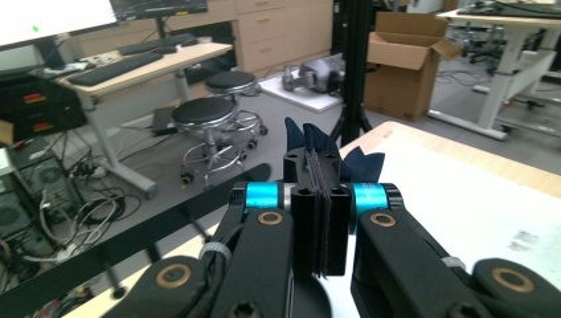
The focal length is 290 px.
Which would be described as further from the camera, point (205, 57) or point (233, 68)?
point (233, 68)

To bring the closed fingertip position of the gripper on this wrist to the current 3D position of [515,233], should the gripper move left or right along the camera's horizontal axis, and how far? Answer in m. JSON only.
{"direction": "right", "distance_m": 0.343}

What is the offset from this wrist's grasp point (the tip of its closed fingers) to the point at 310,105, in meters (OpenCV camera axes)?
(0.232, -0.446, 2.237)

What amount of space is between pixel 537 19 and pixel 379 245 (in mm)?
2015

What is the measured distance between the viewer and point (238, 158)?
1.583m

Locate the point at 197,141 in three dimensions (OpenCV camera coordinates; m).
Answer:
(-0.585, -0.126, 2.026)

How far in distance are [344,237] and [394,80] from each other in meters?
2.170

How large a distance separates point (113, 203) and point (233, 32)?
1.868 meters

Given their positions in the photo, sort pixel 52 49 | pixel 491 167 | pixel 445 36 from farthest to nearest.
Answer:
pixel 445 36 > pixel 52 49 > pixel 491 167

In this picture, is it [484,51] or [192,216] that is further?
[484,51]

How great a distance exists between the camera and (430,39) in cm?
192.6

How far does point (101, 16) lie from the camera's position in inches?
53.63

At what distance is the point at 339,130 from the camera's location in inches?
62.63

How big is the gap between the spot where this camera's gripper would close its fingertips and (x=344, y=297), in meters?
0.307

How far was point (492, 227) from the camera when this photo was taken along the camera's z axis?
0.440 m

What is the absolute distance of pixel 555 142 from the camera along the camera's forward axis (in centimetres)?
176.1

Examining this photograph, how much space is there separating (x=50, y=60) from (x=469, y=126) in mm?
2428

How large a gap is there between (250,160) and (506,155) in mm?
1517

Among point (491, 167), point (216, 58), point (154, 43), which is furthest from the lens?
point (216, 58)

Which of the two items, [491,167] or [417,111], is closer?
[491,167]

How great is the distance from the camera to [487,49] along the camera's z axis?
129.37 inches

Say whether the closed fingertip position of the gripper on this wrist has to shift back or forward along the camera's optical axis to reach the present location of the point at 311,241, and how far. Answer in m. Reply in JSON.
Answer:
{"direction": "back", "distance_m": 0.028}

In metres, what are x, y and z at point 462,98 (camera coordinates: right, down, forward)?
(1.523, -0.505, 2.391)

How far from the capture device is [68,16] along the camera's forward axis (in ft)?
4.109

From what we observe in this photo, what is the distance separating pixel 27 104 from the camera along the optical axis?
2.050 m

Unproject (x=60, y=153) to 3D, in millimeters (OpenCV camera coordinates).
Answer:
(-1512, -41, 1953)

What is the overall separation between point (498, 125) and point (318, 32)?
7.118ft
